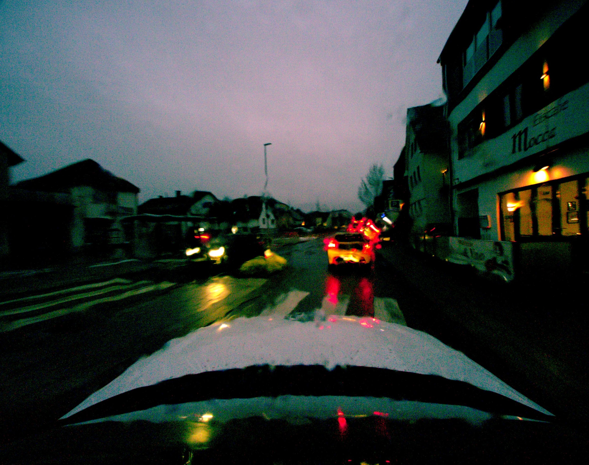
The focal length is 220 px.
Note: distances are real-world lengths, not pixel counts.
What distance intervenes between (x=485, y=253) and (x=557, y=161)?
132 inches

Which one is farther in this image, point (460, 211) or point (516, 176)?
point (460, 211)

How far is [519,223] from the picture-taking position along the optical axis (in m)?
7.50

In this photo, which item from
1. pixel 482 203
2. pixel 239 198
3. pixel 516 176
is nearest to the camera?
pixel 516 176

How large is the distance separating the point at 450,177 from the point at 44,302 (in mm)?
15868

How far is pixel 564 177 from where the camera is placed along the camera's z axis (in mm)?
5722

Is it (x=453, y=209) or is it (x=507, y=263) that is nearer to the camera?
(x=507, y=263)

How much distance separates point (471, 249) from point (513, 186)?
140 inches

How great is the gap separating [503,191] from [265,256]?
907 cm

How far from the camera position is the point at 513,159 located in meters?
7.38

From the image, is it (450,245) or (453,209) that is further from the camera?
(453,209)

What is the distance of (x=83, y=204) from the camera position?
782 inches

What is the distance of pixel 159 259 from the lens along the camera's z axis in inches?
442

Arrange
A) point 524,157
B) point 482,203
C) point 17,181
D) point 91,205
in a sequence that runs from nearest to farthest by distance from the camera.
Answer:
point 524,157 → point 482,203 → point 17,181 → point 91,205

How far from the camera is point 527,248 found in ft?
14.4

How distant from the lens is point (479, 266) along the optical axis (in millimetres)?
5626

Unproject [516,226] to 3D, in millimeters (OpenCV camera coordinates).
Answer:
(8744, -197, 8859)

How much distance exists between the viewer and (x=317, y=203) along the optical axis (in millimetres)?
42469

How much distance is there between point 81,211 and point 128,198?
433 cm

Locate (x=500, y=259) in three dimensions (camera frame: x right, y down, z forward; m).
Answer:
(4.42, 0.61, 4.83)

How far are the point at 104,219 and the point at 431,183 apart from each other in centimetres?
2932

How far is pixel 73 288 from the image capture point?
6223 millimetres

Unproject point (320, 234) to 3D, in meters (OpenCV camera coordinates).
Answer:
(3.46, 0.53, 35.70)
